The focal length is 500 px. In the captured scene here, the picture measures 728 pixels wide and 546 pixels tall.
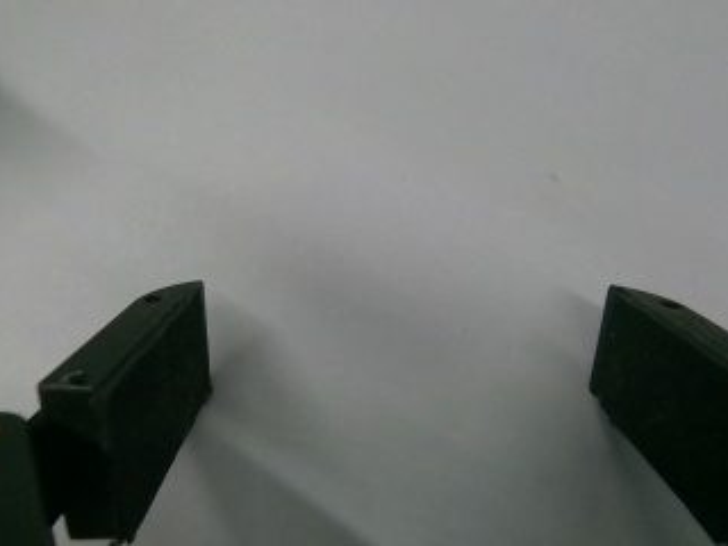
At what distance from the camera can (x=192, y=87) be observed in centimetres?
14.3

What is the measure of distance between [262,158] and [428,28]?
7.2cm

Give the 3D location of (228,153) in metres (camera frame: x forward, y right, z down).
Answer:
(0.131, -0.036, -0.032)

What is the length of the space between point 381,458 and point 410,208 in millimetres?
59

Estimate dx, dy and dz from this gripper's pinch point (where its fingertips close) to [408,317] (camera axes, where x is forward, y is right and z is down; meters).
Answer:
(-0.003, 0.004, 0.003)

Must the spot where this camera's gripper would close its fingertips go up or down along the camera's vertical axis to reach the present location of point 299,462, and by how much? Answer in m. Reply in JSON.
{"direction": "down", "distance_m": 0.030}

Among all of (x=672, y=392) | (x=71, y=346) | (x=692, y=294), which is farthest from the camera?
(x=692, y=294)

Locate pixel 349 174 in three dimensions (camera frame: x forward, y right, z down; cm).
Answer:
(12.8, -0.4, -2.6)

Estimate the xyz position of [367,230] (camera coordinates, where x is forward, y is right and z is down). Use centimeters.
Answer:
(12.0, 0.1, -1.0)

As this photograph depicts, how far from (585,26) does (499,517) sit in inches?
5.85

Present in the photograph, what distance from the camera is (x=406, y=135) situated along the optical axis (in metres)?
0.135

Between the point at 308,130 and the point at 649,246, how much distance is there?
91mm

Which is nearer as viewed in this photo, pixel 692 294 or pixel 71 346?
pixel 71 346

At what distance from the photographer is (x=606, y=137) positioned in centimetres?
13.6

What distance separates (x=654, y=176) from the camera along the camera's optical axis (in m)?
0.129

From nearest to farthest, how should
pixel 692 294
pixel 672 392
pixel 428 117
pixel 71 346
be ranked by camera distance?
pixel 672 392
pixel 71 346
pixel 692 294
pixel 428 117

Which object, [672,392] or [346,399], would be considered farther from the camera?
[346,399]

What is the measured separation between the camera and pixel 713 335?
0.232ft

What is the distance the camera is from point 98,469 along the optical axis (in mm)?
57

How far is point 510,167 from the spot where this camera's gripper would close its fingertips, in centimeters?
5.0

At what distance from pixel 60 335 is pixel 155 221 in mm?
36

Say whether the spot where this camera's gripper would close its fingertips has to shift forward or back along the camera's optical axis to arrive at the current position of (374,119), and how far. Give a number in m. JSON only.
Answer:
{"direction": "forward", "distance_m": 0.025}

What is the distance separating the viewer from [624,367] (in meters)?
0.082

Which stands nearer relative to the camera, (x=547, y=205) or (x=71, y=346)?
(x=71, y=346)

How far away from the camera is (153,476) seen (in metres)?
0.068

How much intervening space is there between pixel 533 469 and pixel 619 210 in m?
0.068

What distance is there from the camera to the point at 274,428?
0.320 ft
